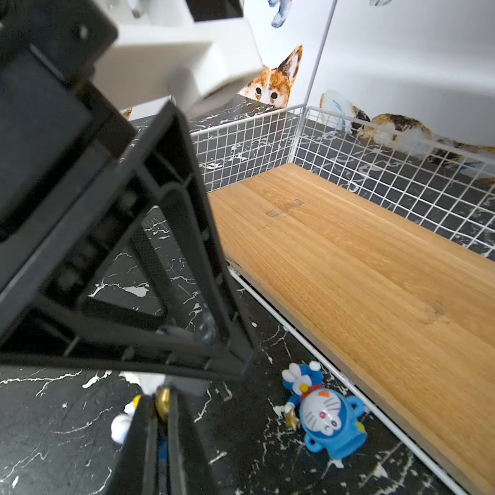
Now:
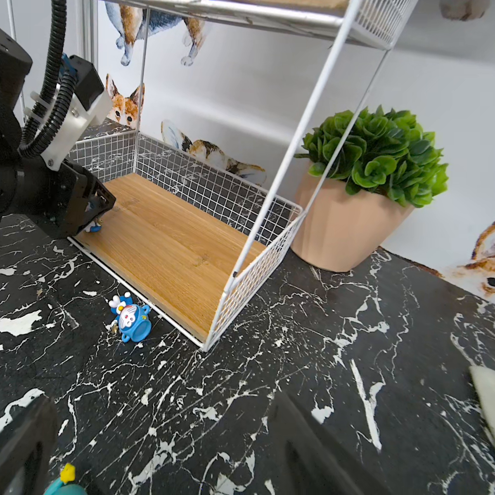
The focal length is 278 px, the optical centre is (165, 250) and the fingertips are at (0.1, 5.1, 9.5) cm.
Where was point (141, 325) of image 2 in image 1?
[354, 441]
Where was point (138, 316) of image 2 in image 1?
[346, 421]
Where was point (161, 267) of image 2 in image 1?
[360, 318]
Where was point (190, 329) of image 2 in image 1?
[443, 461]
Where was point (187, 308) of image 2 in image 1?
[428, 411]
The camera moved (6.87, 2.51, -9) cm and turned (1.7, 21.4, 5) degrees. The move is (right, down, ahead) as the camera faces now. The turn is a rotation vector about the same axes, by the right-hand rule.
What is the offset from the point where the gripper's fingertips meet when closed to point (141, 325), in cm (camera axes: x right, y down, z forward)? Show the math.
Match in image 1: (354, 441)
Lens distortion: small
With the camera's turn undone = (354, 441) rotated by (-1.7, -21.4, -5) degrees = (243, 410)
Shift in x = 243 - 141 = 102 px
Pixels from centre = 243 - 165 = 78 px
Depth = (focal length * move right - pixels from centre * move ahead) / shift = (278 * 6.87 - 78 * (-9)) / 102 = (1909.86 - (-702)) / 102 = 2611.86 / 102 = 25.6 cm
Right of the camera ≈ -2.2 cm
Down from the camera ≈ 6.4 cm
Offset = (right, down, depth) - fingertips = (-2.2, 6.4, 25.6) - (0.1, 5.1, 9.5) = (-2.3, 1.3, 16.1) cm
Between the fingers? no
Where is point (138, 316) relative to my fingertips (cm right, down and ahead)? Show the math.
Match in image 1: (346, 421)
Lens distortion: small
With the camera's turn undone = (346, 421) rotated by (-1.7, -21.4, -5) degrees = (236, 395)
Shift in x = 236 - 138 = 98 px
Pixels from centre = 236 - 165 = 71 px
Depth = (focal length * move right - pixels from centre * move ahead) / shift = (278 * 6.87 - 71 * (-9)) / 98 = (1909.86 - (-639)) / 98 = 2548.86 / 98 = 26.0 cm
Right of the camera ≈ -2.5 cm
Down from the camera ≈ 5.7 cm
Offset = (right, down, depth) - fingertips = (-2.5, 5.7, 26.0) - (0.1, 5.1, 9.5) = (-2.6, 0.6, 16.5) cm
Between the fingers? no
